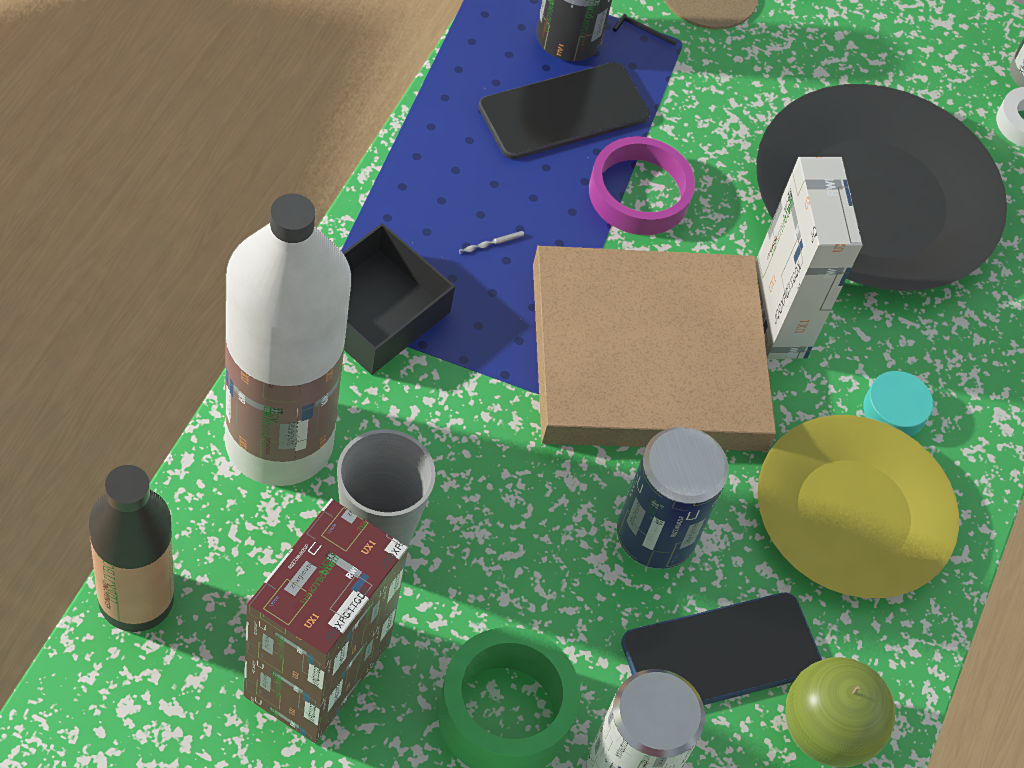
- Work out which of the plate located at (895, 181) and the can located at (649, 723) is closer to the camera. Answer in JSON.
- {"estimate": "can"}
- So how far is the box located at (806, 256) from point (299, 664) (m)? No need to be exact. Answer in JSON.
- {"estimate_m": 0.5}
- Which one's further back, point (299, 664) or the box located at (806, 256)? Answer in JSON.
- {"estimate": "box located at (806, 256)"}
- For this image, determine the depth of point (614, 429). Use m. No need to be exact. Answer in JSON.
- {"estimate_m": 1.6}
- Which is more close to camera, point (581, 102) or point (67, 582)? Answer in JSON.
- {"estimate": "point (581, 102)"}
